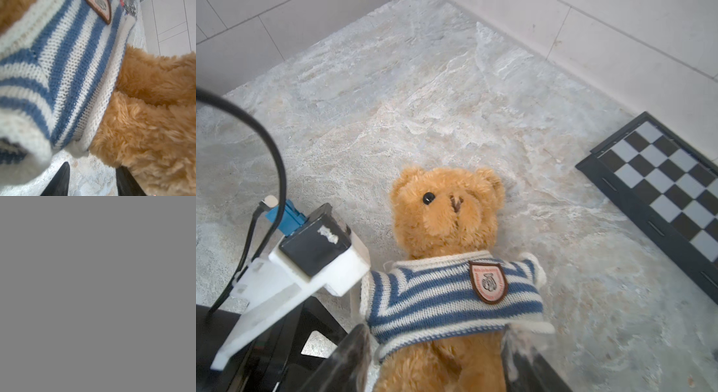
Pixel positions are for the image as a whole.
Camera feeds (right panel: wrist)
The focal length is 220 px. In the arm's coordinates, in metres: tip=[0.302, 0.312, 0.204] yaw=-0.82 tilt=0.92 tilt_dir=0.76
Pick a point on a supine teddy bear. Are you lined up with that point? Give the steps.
Supine teddy bear: at (445, 210)
Spot straight below the gripper: (429, 332)
Gap right in the picture ≈ 0.016 m
Gap up in the picture ≈ 0.101 m
Picture right, in the arm's axes = (cos(yaw), sin(yaw)) = (cos(-0.82), sin(-0.82)) = (0.682, -0.731)
Picture up, in the arm's axes = (-sin(yaw), cos(yaw)) = (0.731, 0.682)
Move = gap right × picture right + gap up × picture up = 0.016 × (0.682, -0.731) + 0.101 × (0.731, 0.682) = (0.085, 0.057) m
Goal = tip + move = (0.302, 0.312) + (0.085, 0.057) = (0.387, 0.369) m
Length of the move = √(0.085² + 0.057²) = 0.102 m
Lined up (within 0.02 m)? 0.102 ≥ 0.02, so no
